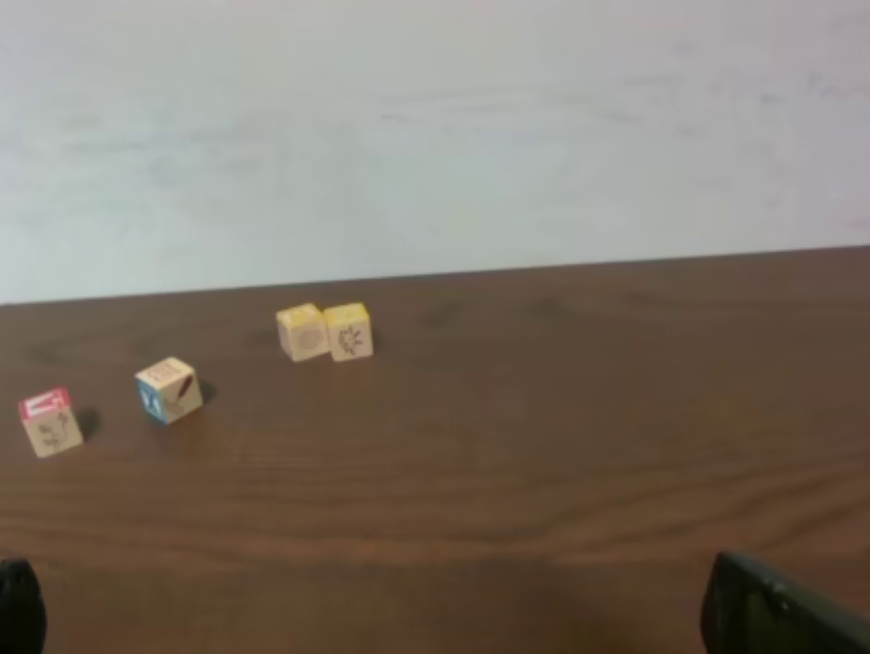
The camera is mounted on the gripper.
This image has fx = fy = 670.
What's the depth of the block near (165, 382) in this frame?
roughly 432 millimetres
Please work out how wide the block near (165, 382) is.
roughly 38 millimetres
